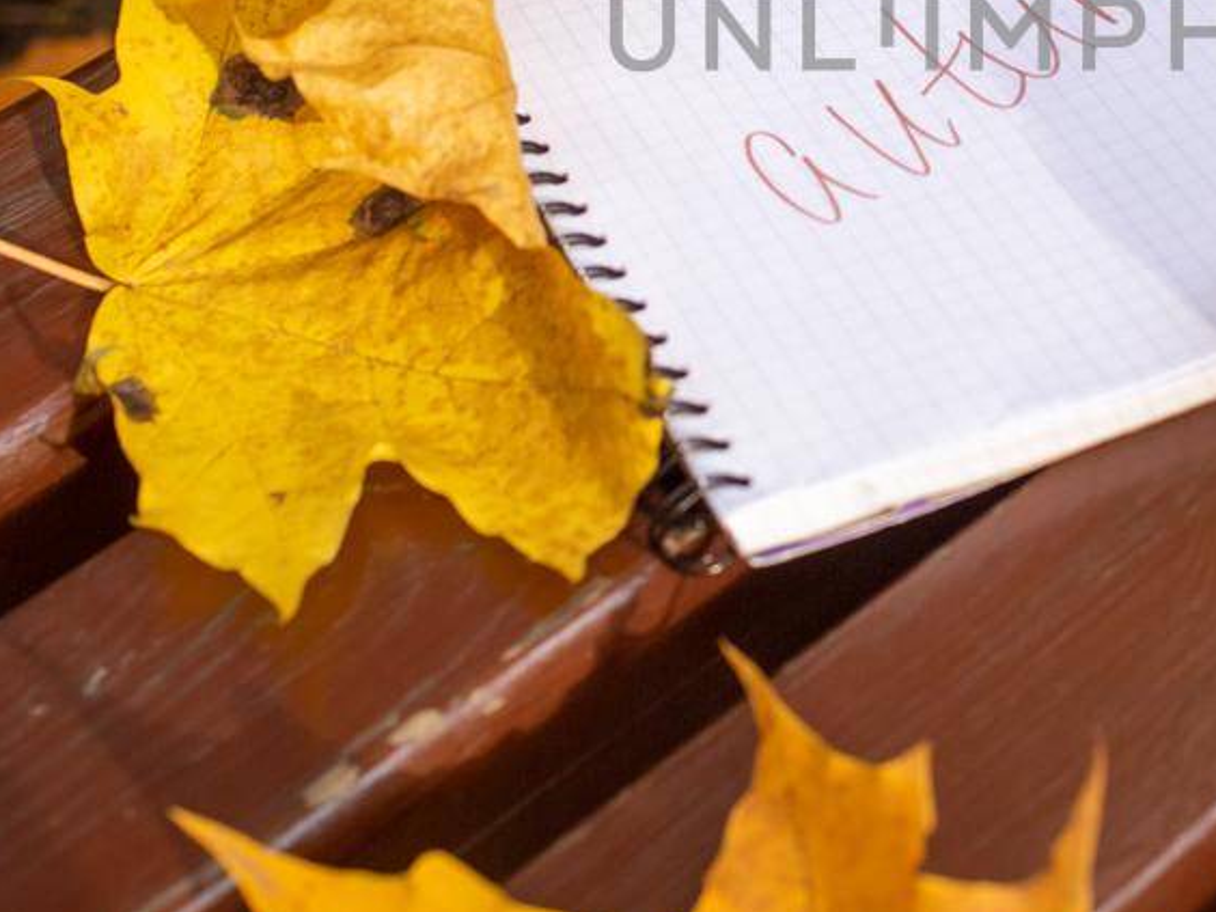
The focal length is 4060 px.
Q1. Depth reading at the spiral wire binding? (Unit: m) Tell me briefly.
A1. The depth is 0.658 m.

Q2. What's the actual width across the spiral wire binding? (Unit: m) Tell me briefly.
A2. Somewhere near 0.008 m.

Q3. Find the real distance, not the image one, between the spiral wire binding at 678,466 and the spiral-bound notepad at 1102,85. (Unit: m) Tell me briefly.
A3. Somewhere around 0.111 m.

